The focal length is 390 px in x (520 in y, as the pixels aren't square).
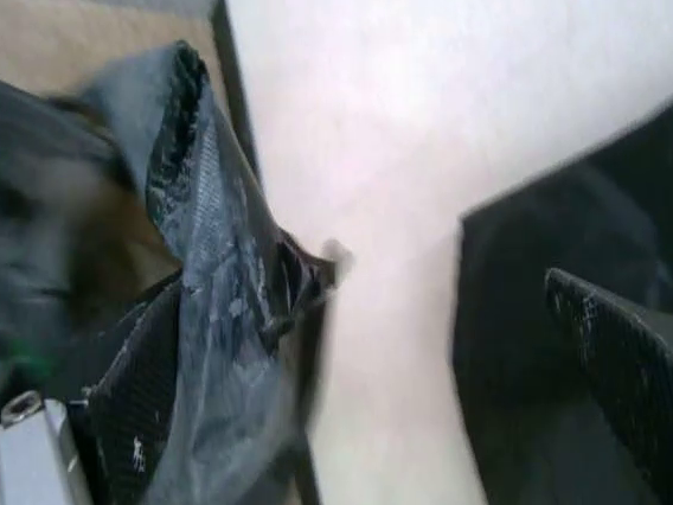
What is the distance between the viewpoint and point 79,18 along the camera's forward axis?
522mm

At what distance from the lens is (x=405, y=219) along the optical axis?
12.68 inches

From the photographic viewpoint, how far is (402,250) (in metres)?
0.328

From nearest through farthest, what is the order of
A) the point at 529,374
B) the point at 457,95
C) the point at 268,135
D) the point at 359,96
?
the point at 529,374 < the point at 457,95 < the point at 359,96 < the point at 268,135

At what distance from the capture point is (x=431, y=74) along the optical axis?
0.941ft

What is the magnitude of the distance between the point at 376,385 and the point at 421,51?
227 mm

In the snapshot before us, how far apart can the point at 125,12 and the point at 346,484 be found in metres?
0.575

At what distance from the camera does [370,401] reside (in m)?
0.382

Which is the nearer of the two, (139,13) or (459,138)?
(459,138)

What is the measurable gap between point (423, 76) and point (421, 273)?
114mm

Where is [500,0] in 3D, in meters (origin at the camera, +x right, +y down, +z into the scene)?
(0.102, -0.117, 0.240)

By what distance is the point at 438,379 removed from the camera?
1.016 feet

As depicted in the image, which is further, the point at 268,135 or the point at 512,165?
the point at 268,135

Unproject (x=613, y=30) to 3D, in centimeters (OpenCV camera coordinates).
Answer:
(14.0, -8.4, 19.7)

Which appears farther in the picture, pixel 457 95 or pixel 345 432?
pixel 345 432

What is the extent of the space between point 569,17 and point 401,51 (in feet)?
0.409

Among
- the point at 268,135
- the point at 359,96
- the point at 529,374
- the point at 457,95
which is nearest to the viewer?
the point at 529,374

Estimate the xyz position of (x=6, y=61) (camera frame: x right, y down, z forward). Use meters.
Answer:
(-0.404, -0.175, 0.463)

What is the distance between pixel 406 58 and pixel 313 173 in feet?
0.503

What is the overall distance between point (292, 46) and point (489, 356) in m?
0.333

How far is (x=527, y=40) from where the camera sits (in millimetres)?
230

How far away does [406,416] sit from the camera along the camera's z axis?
343mm

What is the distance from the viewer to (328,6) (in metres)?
0.374
